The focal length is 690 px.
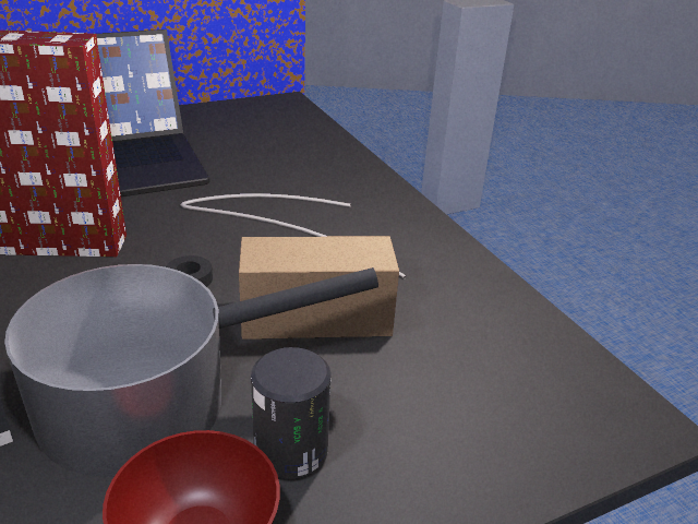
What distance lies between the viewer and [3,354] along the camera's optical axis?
0.80 metres

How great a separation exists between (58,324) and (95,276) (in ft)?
0.21

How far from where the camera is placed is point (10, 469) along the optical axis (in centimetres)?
66.0

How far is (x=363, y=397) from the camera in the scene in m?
0.76

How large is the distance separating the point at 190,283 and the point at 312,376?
200mm

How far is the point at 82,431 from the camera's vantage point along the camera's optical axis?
623 millimetres

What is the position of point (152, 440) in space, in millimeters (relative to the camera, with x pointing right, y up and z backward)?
(-186, -168, -647)

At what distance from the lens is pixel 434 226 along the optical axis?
1095 millimetres

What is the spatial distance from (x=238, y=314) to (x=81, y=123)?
0.36 meters

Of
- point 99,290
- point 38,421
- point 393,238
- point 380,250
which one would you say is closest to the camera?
point 38,421

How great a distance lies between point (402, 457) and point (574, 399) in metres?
0.22

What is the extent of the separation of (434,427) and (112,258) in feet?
1.72

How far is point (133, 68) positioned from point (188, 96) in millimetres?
216

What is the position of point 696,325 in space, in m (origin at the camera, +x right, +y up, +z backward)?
(1.144, -0.210, -2.258)

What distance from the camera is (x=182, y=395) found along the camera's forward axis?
645mm

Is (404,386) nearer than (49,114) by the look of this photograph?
Yes

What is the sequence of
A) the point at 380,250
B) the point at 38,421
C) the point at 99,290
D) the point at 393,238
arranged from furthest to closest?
the point at 393,238 > the point at 380,250 > the point at 99,290 > the point at 38,421

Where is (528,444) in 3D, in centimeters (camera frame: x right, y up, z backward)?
(18.8, -19.1, -71.7)

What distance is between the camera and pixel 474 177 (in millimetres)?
2776

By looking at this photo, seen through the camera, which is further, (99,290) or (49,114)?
(49,114)

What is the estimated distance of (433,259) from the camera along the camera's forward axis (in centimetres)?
101.3

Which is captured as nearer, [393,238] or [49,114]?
[49,114]

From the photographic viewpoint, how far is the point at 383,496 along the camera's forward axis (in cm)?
65.4
